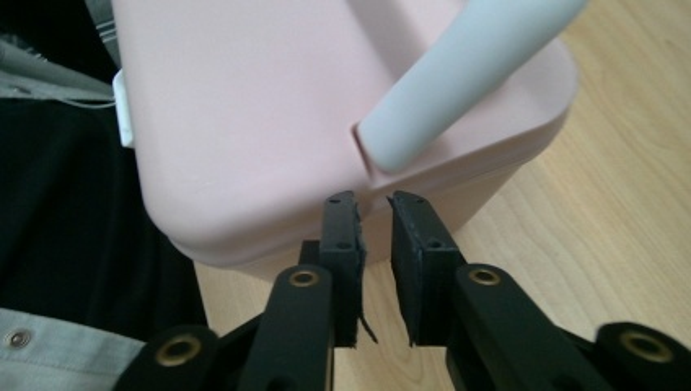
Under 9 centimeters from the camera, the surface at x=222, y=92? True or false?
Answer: False.
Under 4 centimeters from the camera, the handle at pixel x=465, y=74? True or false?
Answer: False.
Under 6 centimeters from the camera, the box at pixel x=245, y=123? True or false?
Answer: False.
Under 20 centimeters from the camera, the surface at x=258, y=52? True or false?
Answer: True.
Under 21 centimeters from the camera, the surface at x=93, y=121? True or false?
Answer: False.
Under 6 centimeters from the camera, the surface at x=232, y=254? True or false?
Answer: False.
